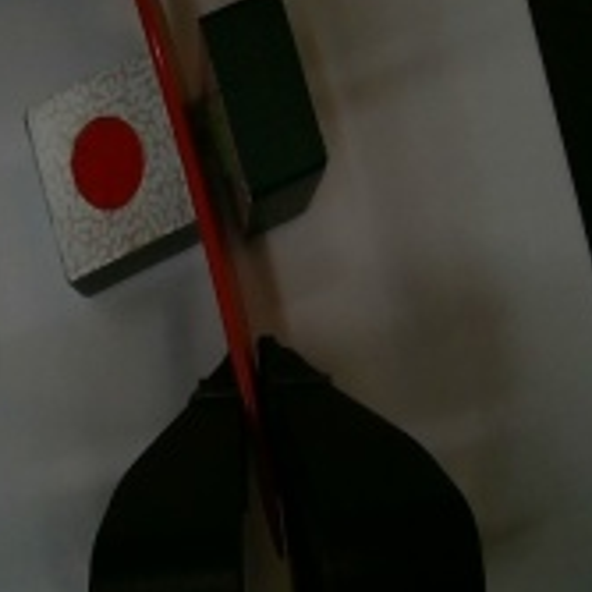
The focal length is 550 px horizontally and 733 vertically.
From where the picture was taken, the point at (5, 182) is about 141 mm away.
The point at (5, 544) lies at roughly 134 mm from the camera.
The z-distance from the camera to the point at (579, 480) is 151 mm.
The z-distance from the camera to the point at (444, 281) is 152 mm.
